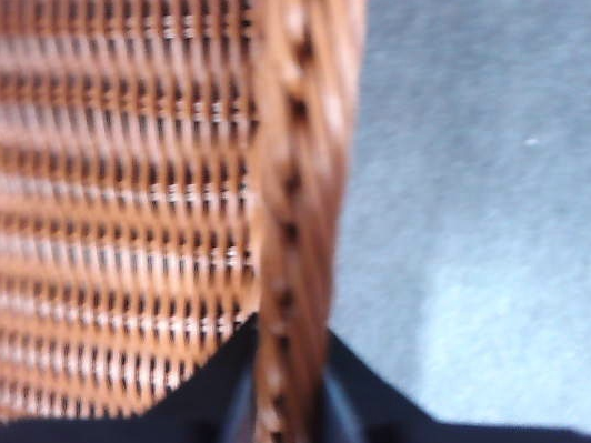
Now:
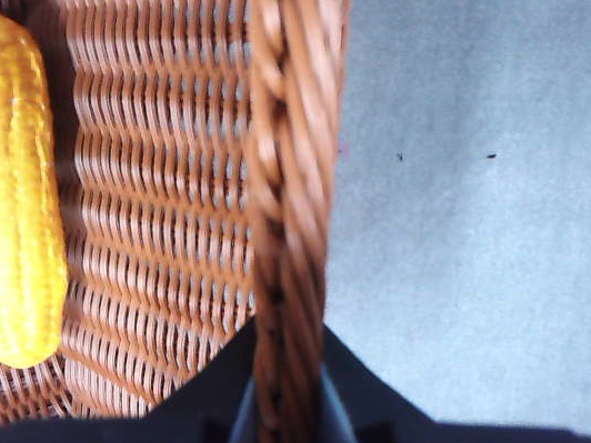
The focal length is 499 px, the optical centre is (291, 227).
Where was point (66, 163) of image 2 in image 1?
out of view
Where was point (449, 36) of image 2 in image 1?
[567, 285]
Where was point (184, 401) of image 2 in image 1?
on the gripper
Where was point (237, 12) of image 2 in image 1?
out of view
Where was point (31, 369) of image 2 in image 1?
out of view
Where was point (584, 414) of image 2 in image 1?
out of view
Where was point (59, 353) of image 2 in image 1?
out of view
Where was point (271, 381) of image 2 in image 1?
on the gripper
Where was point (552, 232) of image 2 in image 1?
out of view
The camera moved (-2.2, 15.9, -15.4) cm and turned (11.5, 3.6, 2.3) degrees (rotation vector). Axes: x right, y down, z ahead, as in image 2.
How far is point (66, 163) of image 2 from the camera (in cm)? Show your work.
In image 1: out of view, so can't triangulate
Depth ≈ 20.4 cm
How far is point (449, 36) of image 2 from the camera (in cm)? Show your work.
In image 1: (567, 285)
Lens distortion: small
Without the rotation = (567, 285) rotated by (-11.5, -3.6, -2.3) degrees = (542, 376)
Parallax in y = 376 - 36 = 340 px
Pixels from centre = 376 - 227 = 149 px
Depth = (focal length × move down - pixels from centre × move ahead) / parallax = (499 × 15.9 - 149 × (-15.4)) / 340 = (7934.1 - (-2294.6)) / 340 = 10228.7 / 340 = 30.1 cm
